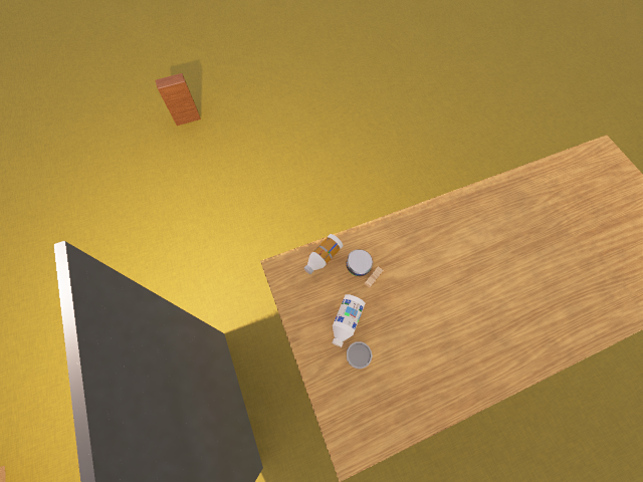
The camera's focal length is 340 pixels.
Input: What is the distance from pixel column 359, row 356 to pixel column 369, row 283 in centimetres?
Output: 22 cm
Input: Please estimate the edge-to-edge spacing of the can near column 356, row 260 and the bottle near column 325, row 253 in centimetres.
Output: 3 cm
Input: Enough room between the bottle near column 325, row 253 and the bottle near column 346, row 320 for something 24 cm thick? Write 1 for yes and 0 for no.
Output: 0
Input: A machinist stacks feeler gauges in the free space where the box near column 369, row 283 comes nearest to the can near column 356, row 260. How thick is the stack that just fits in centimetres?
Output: 1 cm
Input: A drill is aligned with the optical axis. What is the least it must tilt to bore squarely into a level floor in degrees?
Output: 23 deg
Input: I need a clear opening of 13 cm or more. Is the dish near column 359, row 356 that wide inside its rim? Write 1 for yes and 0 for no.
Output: 0
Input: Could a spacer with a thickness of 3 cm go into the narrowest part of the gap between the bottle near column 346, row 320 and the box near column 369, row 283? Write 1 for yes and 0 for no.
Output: 1
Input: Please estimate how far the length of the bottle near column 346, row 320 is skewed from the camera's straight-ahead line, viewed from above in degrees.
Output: 20 deg
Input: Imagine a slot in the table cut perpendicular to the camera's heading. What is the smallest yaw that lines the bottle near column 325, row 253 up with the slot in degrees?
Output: 49 deg
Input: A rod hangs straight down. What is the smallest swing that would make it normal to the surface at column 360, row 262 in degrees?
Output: 0 deg
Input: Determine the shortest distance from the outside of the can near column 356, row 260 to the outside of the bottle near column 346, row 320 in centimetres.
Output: 8 cm
